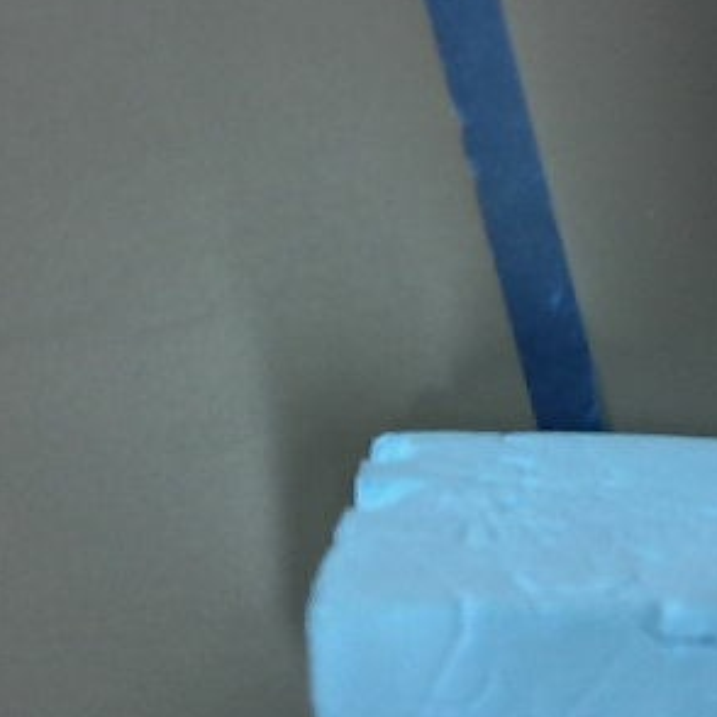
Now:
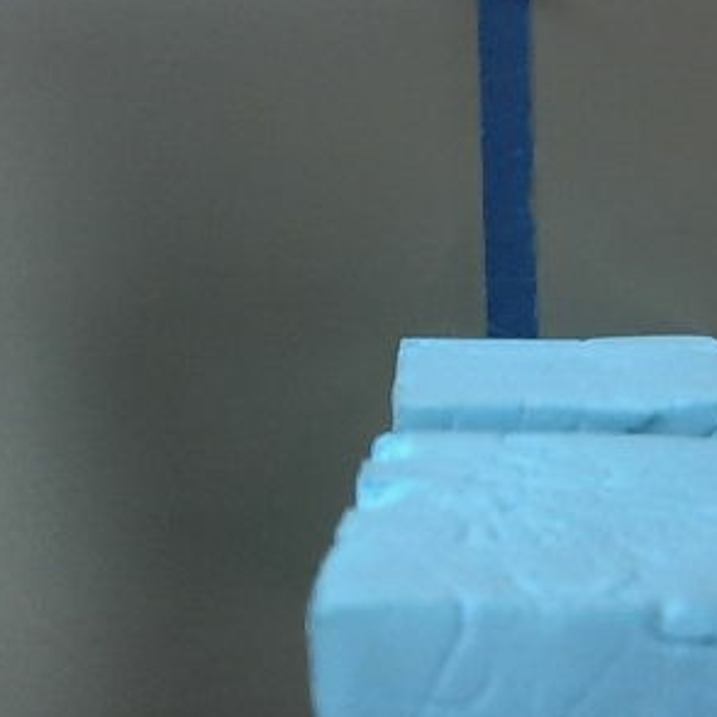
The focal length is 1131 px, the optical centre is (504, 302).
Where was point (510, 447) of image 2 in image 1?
moved
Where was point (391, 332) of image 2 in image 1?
out of view
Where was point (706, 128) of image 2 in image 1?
out of view
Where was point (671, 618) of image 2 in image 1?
moved
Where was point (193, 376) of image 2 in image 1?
out of view
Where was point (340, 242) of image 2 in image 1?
out of view
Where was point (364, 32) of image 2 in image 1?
out of view
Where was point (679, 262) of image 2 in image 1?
out of view
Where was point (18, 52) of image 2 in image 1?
out of view
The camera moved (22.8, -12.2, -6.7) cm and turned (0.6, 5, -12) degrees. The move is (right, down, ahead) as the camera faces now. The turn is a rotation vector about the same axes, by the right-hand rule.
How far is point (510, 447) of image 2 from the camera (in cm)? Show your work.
In image 1: it moved, so can't triangulate
Estimated depth ≈ 14.7 cm
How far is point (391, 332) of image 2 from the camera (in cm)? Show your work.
In image 1: out of view, so can't triangulate
Estimated depth ≈ 22.0 cm
